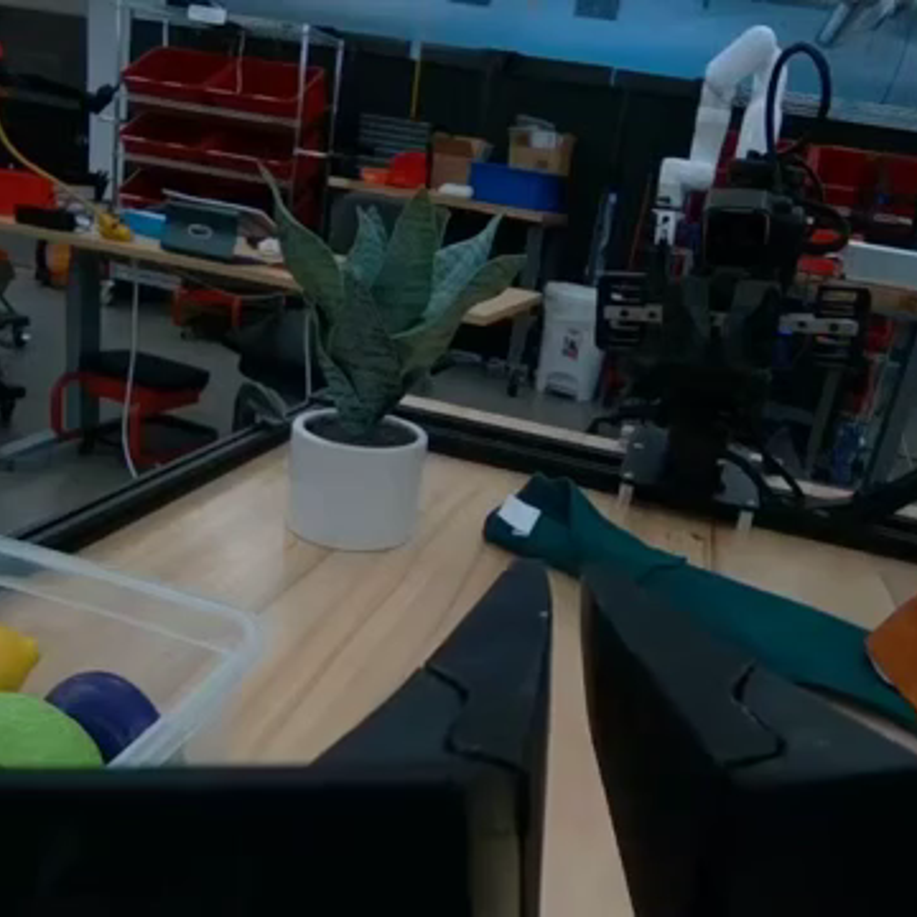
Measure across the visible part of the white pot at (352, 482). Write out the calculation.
Real size ~ 9.1 cm
Edges: (291, 473), (419, 491)
Apparent size = sqrt((419 - 291)**2 + (491 - 473)**2) = 129 px
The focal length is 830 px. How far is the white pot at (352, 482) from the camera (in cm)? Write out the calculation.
Depth = focal length * real size / apparent size = 830 * 9.1 / 129 = 58.6 cm
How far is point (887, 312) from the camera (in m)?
2.240
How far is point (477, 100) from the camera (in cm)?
482.9
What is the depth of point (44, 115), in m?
3.012
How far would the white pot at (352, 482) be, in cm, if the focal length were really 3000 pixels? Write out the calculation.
Depth = focal length * real size / apparent size = 3000 * 9.1 / 129 = 211.6 cm
